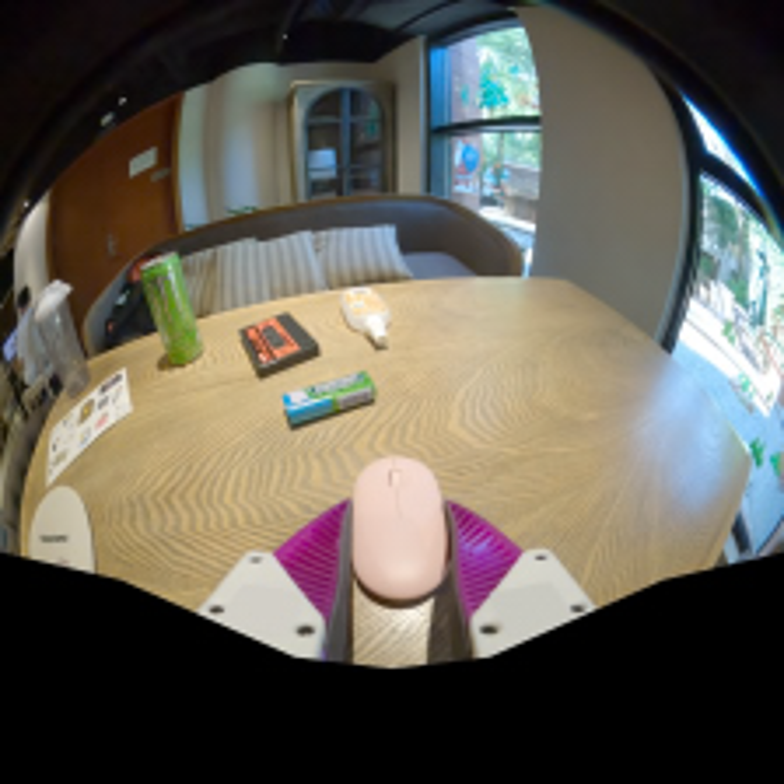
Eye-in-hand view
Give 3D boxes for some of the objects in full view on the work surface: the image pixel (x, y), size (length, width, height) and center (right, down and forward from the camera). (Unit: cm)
green toothpaste box: [306, 404]; [8.1, 2.7, 2.3]; [-5.6, 1.0, 27.5] cm

